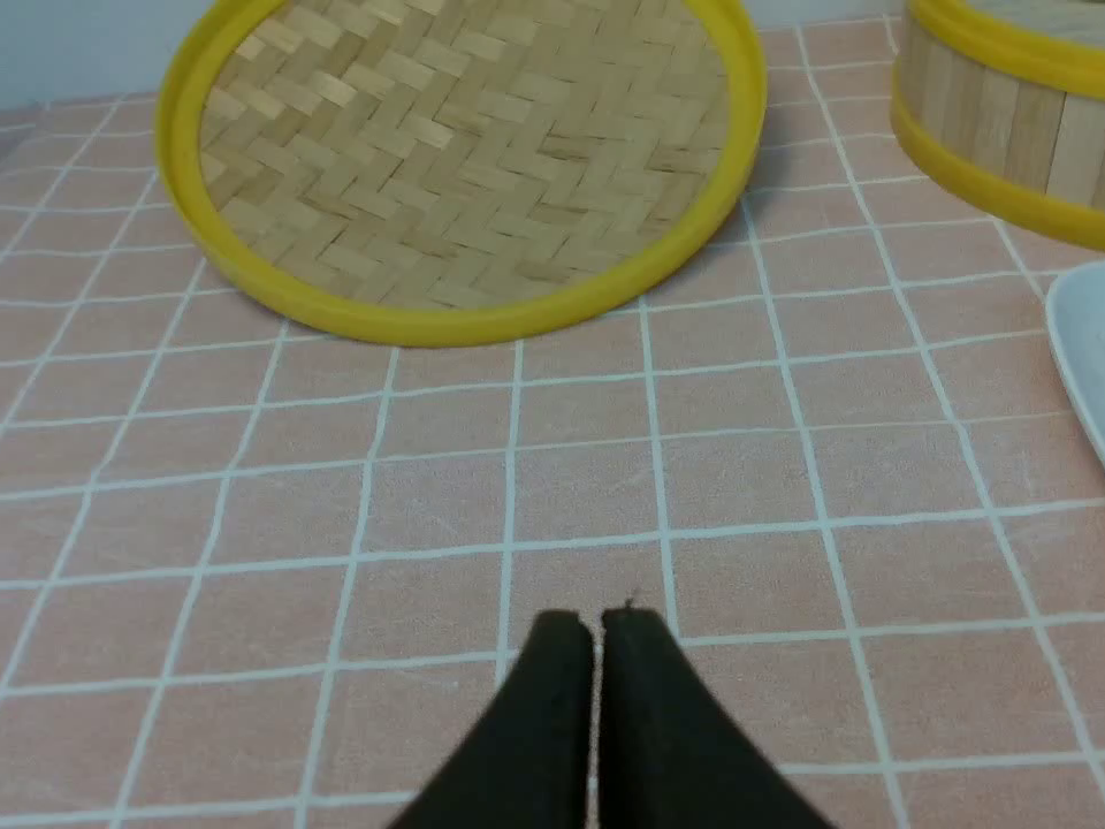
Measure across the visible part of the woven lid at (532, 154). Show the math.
Physical size: about 22.3 cm
Edges: (200, 154), (719, 154)
Apparent size = 719 - 200 = 519 px
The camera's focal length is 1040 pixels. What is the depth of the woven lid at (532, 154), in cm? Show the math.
Distance from the camera = focal length * physical size / apparent size = 1040 * 22.3 / 519 = 44.7 cm
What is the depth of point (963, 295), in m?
0.386
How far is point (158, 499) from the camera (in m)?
0.347
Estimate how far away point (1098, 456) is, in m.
0.291
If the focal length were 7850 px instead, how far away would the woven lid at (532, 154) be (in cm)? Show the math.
Distance from the camera = focal length * physical size / apparent size = 7850 * 22.3 / 519 = 337.3 cm
